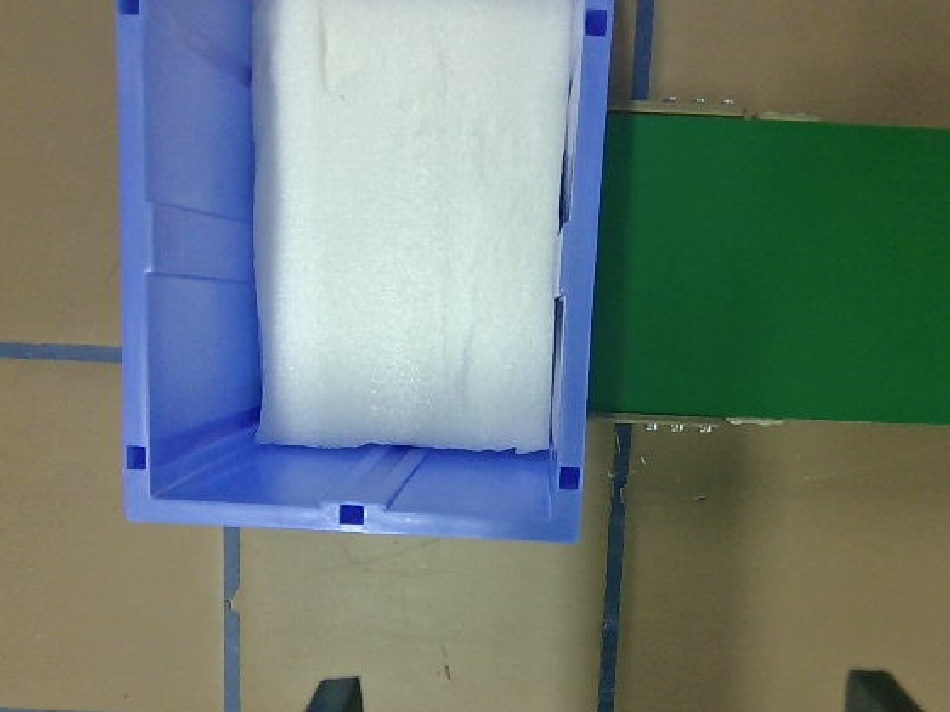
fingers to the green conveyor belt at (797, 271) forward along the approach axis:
252 mm
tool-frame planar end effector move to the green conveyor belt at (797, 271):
right by 118 mm, then up by 101 mm
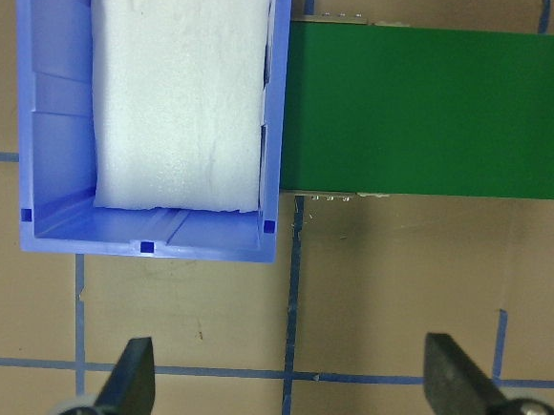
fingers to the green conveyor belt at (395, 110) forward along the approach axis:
253 mm
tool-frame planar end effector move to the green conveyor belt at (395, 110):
right by 116 mm, then up by 100 mm
